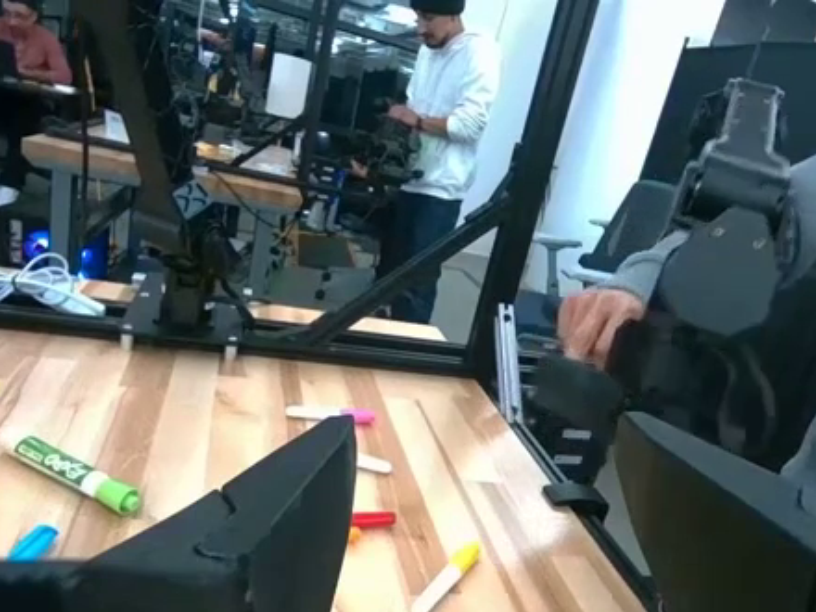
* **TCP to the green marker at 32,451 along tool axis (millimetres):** 275
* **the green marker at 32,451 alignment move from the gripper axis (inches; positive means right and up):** [-11.8, -6.5]
